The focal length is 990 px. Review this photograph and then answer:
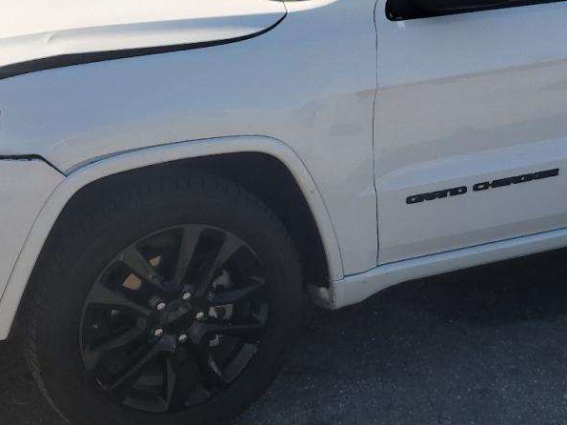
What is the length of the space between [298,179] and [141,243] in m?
0.52

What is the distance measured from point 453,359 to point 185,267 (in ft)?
4.01

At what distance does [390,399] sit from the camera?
11.3 ft

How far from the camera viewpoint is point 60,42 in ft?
9.42

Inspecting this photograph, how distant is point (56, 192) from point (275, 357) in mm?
938

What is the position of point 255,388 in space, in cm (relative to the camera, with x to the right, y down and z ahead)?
(-9, 57, 326)

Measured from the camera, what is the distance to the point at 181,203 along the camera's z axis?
2923 mm

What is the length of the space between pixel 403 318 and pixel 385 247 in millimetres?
860

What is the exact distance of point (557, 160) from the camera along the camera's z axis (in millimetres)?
3478

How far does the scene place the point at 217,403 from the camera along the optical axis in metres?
3.20

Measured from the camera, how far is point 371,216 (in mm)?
3216

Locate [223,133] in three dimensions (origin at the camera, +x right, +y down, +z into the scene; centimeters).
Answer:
(-17, -23, 292)

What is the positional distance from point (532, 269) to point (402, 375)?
48.8 inches

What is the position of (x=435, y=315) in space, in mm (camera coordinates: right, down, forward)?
(628, 427, 4092)

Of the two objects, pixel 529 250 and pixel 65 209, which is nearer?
pixel 65 209

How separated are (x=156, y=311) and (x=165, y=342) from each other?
11cm

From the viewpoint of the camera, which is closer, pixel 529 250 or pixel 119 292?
pixel 119 292

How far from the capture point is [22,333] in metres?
2.95

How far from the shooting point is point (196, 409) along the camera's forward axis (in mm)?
3173

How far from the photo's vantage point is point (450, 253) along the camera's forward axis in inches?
135

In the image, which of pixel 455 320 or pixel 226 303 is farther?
pixel 455 320
